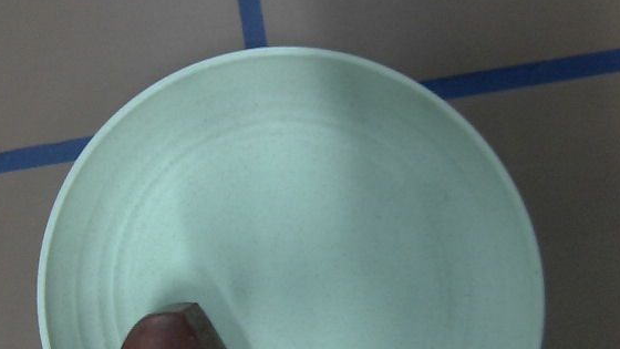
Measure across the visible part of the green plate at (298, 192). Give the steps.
Physical size ≈ 19.6 cm
Edges: (39, 278), (540, 278)
Apparent size = 540 - 39 = 501 px
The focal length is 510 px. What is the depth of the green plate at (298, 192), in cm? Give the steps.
Depth = focal length × physical size / apparent size = 510 × 19.6 / 501 = 20.0 cm
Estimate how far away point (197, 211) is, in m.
0.223
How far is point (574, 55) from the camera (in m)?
0.217
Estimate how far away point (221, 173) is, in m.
0.222
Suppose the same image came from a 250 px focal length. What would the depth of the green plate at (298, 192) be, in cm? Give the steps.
Depth = focal length × physical size / apparent size = 250 × 19.6 / 501 = 9.8 cm
